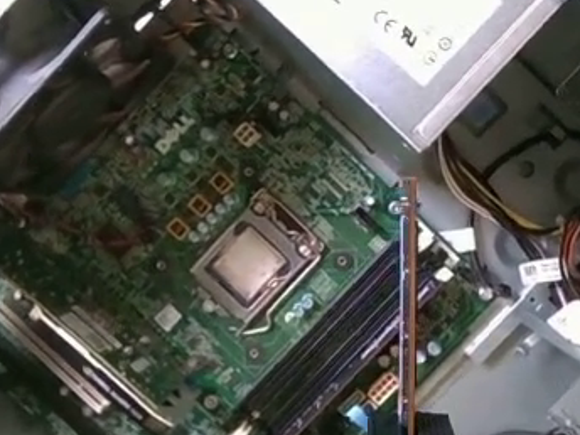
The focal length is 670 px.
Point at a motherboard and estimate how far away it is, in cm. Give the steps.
Position in the image: (187, 311)
Opposite edges: (49, 425), (346, 145)
Span in the image = sqrt((346 - 49)^2 + (425 - 145)^2) = 408 px
Real span ≈ 24.2 cm
Depth = focal length * real span / span in the image = 670 * 24.2 / 408 = 39.7 cm
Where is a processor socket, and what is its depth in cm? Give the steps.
Position in the image: (270, 248)
Opposite edges: (220, 303), (295, 217)
Span in the image = sqrt((295 - 220)^2 + (303 - 217)^2) = 114 px
Real span ≈ 6.6 cm
Depth = focal length * real span / span in the image = 670 * 6.6 / 114 = 38.8 cm
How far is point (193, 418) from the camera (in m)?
0.394
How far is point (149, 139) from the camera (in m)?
0.388
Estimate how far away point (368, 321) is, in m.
0.383
